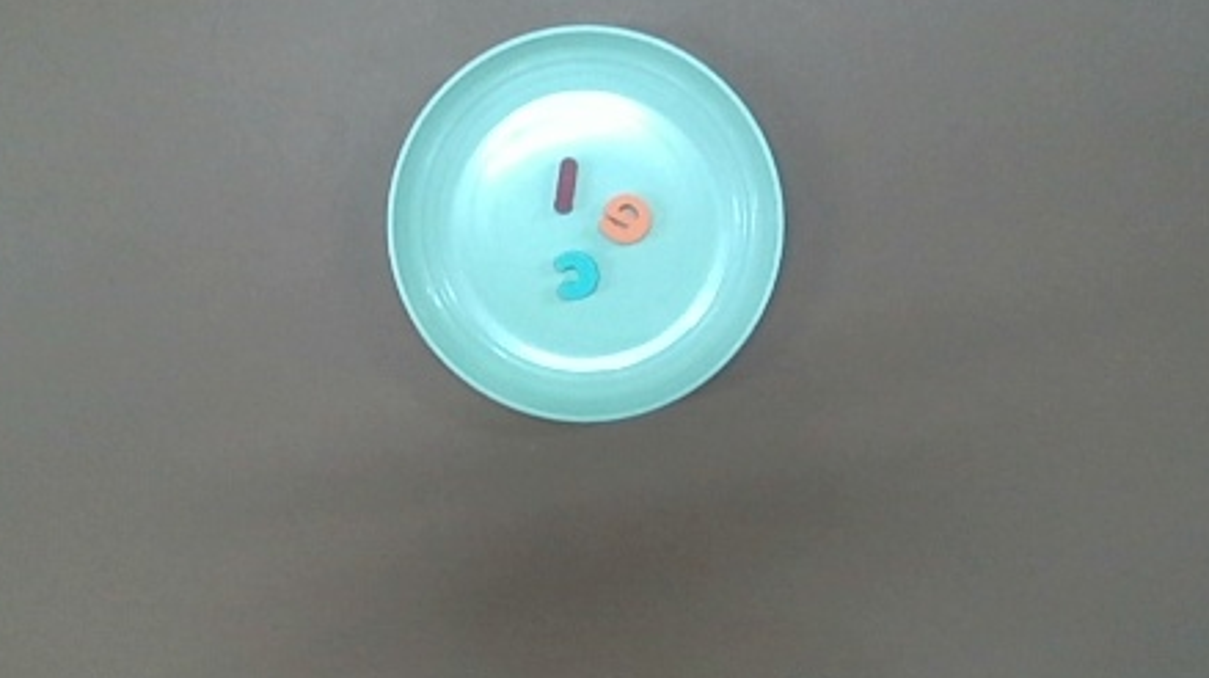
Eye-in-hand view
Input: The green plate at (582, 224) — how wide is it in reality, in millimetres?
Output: About 196 millimetres, judging by the image.
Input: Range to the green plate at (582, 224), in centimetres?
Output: The green plate at (582, 224) sits about 55.0 centimetres away.
